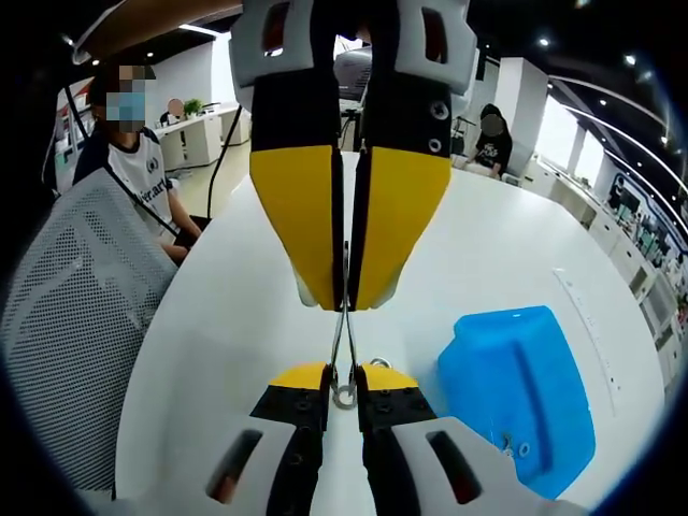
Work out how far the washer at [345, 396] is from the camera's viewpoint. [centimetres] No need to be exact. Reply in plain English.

The washer at [345, 396] sits about 14 cm away.

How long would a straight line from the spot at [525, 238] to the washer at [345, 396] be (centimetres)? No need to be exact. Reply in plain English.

Somewhere around 43 cm.

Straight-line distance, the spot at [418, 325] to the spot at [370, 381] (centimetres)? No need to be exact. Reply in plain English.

Best guess: 12 cm.

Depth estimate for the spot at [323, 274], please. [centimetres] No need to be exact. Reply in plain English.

Around 6 cm.

